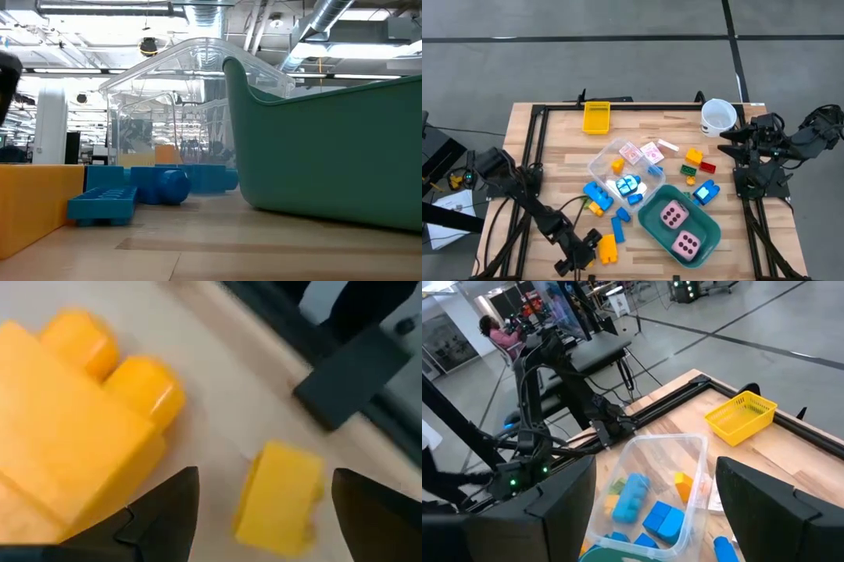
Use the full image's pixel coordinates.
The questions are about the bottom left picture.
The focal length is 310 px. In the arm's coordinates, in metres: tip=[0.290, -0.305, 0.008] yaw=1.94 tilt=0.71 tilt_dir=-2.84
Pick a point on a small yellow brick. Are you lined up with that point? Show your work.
Small yellow brick: at (279, 497)
Spot straight below the gripper: (270, 482)
Gap right in the picture ≈ 0.000 m
Gap up in the picture ≈ -0.008 m
Picture right, in the arm's axes = (cos(yaw), sin(yaw)) = (cos(1.94), sin(1.94)) = (-0.361, 0.933)
Picture up, in the arm's axes = (-sin(yaw), cos(yaw)) = (-0.933, -0.361)
Move = gap right × picture right + gap up × picture up = 0.000 × (-0.361, 0.933) + (-0.008) × (-0.933, -0.361) = (0.007, 0.003) m
New position = tip + move = (0.290, -0.305) + (0.007, 0.003) = (0.297, -0.302) m
Distance to move = √(0.007² + 0.003²) = 0.008 m
Lined up (within 0.02 m)? 0.008 < 0.02, so yes
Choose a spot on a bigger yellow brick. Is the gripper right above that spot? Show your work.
Bigger yellow brick: at (39, 421)
Spot straight below the gripper: (270, 482)
Gap right in the picture ≈ -0.074 m
Gap up in the picture ≈ 0.016 m
Picture right, in the arm's axes = (cos(yaw), sin(yaw)) = (cos(1.94), sin(1.94)) = (-0.361, 0.933)
Picture up, in the arm's axes = (-sin(yaw), cos(yaw)) = (-0.933, -0.361)
Move = gap right × picture right + gap up × picture up = -0.074 × (-0.361, 0.933) + 0.016 × (-0.933, -0.361) = (0.012, -0.075) m
New position = tip + move = (0.290, -0.305) + (0.012, -0.075) = (0.302, -0.380) m
Distance to move = √(0.012² + (-0.075)²) = 0.076 m
Lined up (within 0.02 m)? 0.076 ≥ 0.02, so no
